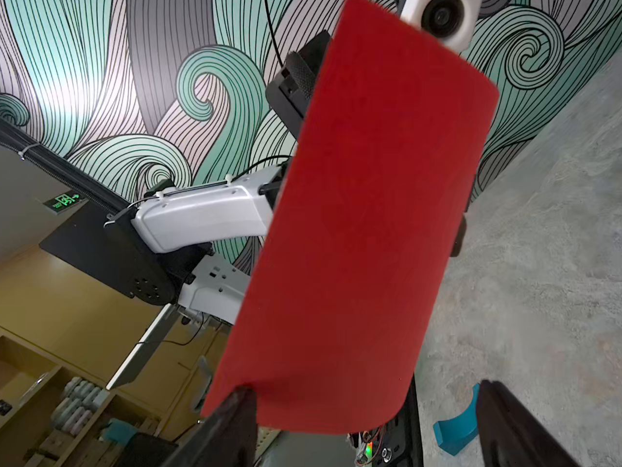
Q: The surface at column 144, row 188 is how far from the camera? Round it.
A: 82cm
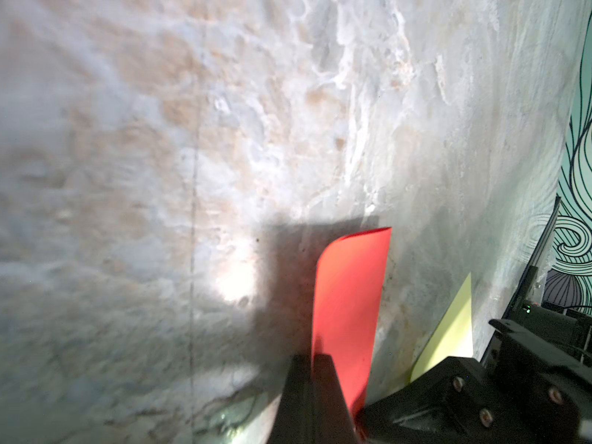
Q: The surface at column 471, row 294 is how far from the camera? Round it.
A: 23cm
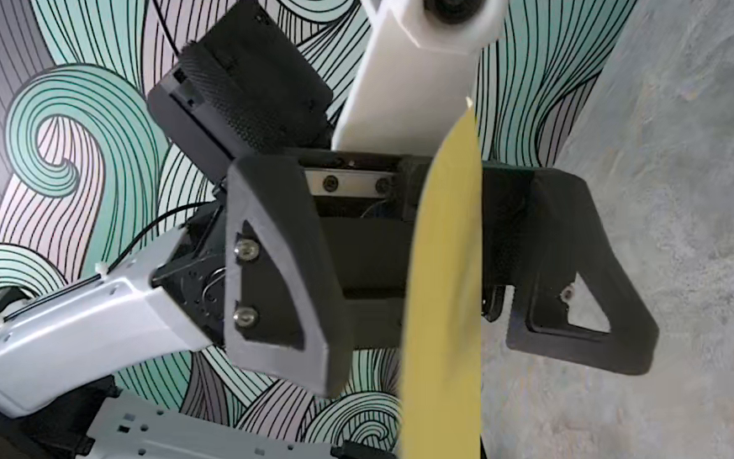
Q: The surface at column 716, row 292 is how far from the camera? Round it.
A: 35cm
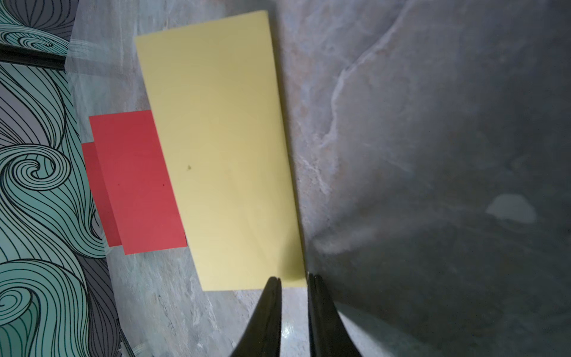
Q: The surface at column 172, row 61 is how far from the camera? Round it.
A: 9cm
